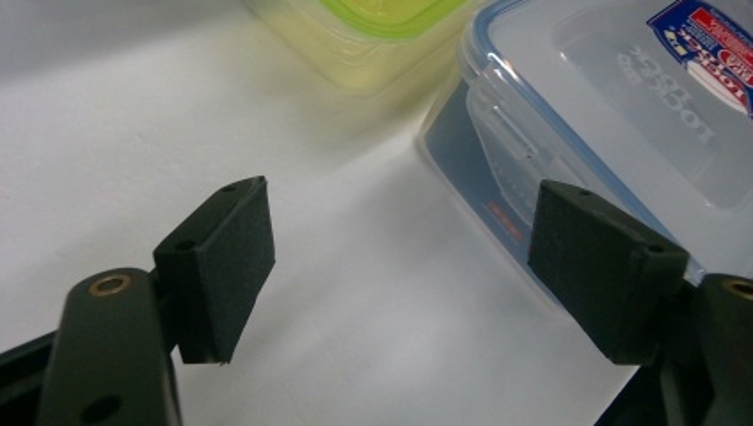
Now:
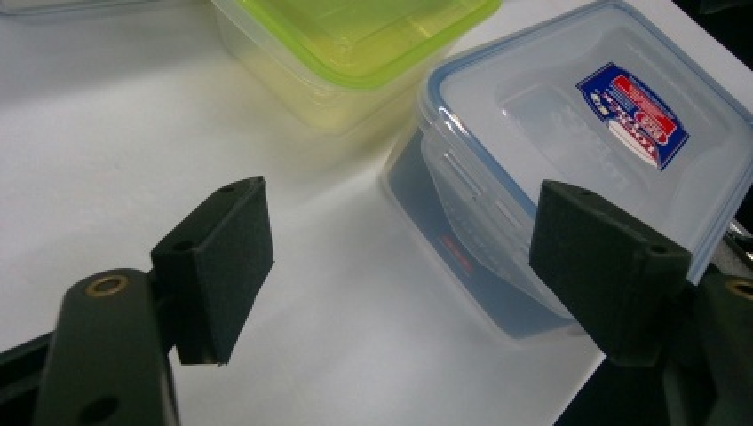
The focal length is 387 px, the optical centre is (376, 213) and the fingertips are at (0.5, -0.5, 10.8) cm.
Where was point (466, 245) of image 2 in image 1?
[517, 210]
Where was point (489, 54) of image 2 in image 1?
out of view
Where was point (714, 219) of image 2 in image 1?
out of view
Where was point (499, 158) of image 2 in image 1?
[559, 109]
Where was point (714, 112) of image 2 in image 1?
out of view
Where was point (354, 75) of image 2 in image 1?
[388, 23]
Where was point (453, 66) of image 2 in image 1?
[502, 5]
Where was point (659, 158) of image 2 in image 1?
[749, 104]
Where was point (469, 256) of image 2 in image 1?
[520, 222]
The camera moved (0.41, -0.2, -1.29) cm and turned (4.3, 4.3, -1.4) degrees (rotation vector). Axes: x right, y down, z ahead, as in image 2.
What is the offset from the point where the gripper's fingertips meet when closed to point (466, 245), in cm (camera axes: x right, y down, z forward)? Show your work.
Match in image 1: (517, 210)
Lens distortion: small
Corrected for the turn = (517, 210) rotated by (-4.3, -4.3, 1.4) degrees = (485, 242)
Shift in x = 485 - 466 = 19 px
Pixels from centre = 485 - 376 = 109 px
Depth = (focal length * move right - pixels from centre * move ahead) / shift = (387 * 0.41 - 109 * (-1.29)) / 19 = (158.67 - (-140.61)) / 19 = 299.28 / 19 = 15.8 cm
Right of the camera = (x - centre x) * depth / focal length = (466 - 376) * 15.8 / 387 = 3.7 cm
Down from the camera = (y - centre y) * depth / focal length = (245 - 213) * 15.8 / 387 = 1.3 cm
Offset = (right, down, depth) - fingertips = (3.7, 1.3, 15.8) - (0.5, -0.5, 10.8) = (3.2, 1.8, 5.0) cm
Between the fingers? no
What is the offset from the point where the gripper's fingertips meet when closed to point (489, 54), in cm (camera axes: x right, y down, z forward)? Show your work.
Match in image 1: out of view, so can't triangulate
Estimated depth ≈ 16.0 cm
Right of the camera = (x - centre x) * depth / focal length = (489 - 376) * 16.0 / 387 = 4.7 cm
Down from the camera = (y - centre y) * depth / focal length = (54 - 213) * 16.0 / 387 = -6.6 cm
Offset = (right, down, depth) - fingertips = (4.7, -6.6, 16.0) - (0.5, -0.5, 10.8) = (4.2, -6.1, 5.2) cm
Between the fingers? no
